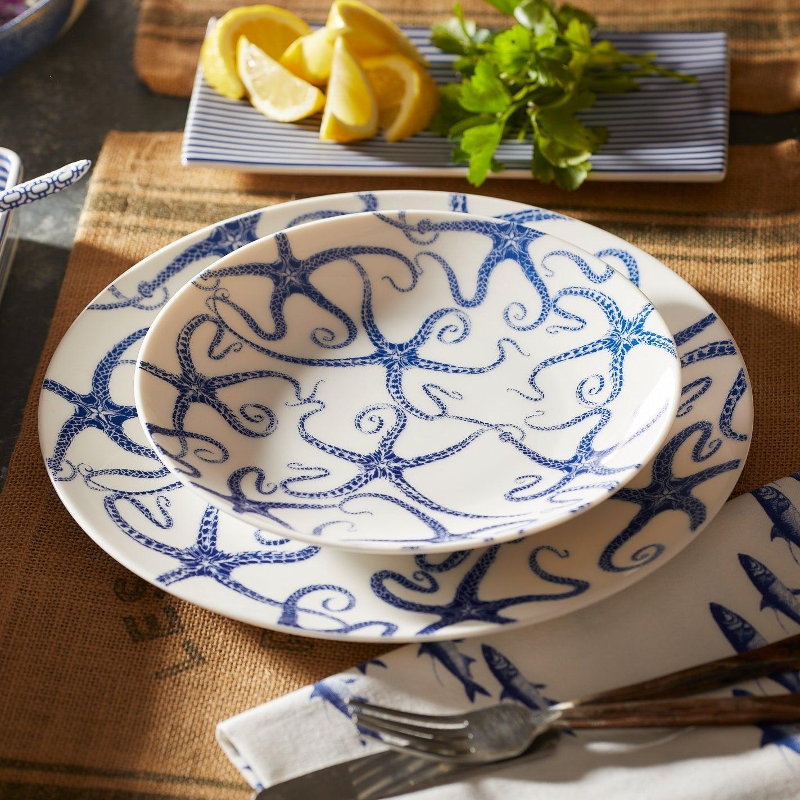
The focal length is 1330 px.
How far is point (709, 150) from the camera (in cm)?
63.6
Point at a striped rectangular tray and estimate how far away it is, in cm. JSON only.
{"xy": [629, 119], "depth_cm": 65.8}
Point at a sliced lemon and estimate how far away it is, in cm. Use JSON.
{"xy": [348, 100], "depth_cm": 64.2}
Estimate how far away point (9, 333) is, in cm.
59.6
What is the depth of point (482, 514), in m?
0.48
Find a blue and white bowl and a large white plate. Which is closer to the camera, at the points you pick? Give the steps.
Blue and white bowl: at (406, 383), depth ≈ 53.6 cm
Large white plate: at (356, 580), depth ≈ 47.7 cm
Depths: 47.7 < 53.6
Closer: large white plate
